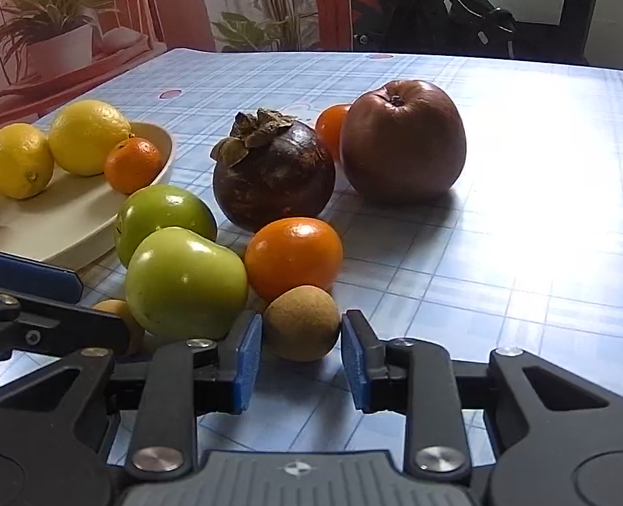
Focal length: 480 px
- Camera-to-spot at (526, 212) range? Give it in centimetres. Roughly is fine.
- Approximately 23cm
- Checking: how far is the spot at (157, 110) from my camera right now? Give it in centimetres. Roughly is fine.
- Approximately 44cm
- Tell me if the spot at (458, 55) is beyond 70cm from the camera.
- Yep
- Please give distance of the spot at (157, 110) from the spot at (548, 342). Give it in centimetres. Roughly is fine.
- Approximately 40cm
